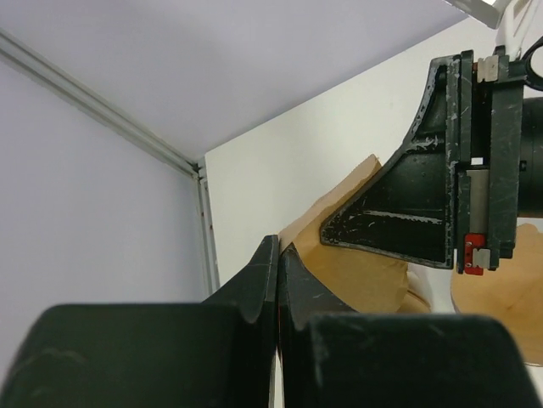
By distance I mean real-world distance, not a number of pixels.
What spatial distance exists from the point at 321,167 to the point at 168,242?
34.2 cm

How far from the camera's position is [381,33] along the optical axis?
622 mm

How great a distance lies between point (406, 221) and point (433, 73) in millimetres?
75

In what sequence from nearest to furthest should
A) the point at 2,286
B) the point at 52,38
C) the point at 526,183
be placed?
the point at 526,183, the point at 2,286, the point at 52,38

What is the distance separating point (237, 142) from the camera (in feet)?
2.53

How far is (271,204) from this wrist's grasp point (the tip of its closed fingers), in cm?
51.6

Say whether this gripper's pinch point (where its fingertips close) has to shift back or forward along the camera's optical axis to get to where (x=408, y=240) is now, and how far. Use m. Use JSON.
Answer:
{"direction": "forward", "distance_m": 0.030}

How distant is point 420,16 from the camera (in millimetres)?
606

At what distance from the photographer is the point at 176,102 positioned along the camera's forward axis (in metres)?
0.67

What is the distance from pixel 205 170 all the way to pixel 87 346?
0.79 metres

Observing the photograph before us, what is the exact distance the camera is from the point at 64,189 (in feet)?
1.66

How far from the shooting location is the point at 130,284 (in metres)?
0.55

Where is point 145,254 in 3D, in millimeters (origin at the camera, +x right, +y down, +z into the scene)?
(-239, 92, 606)

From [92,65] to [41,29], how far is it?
0.266 ft

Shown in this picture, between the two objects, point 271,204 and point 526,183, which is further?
point 271,204

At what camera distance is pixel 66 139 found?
544 mm

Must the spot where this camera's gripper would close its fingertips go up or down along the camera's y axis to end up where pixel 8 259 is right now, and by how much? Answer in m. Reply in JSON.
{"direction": "down", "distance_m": 0.048}

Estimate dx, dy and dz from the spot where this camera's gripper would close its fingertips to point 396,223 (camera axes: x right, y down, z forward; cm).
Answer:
(6.5, -0.9, 3.2)

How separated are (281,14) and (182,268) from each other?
0.51 metres

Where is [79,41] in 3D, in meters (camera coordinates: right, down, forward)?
(-0.313, -0.259, 0.522)

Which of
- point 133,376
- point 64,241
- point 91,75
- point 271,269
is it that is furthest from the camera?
point 91,75

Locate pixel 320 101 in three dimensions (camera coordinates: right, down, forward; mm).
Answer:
(94, -218, 702)

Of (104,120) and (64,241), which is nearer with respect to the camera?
(64,241)

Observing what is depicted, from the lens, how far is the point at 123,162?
0.65 meters

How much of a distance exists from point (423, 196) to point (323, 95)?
22.75 inches

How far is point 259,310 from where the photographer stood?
70mm

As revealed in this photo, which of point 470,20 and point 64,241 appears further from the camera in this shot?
point 470,20
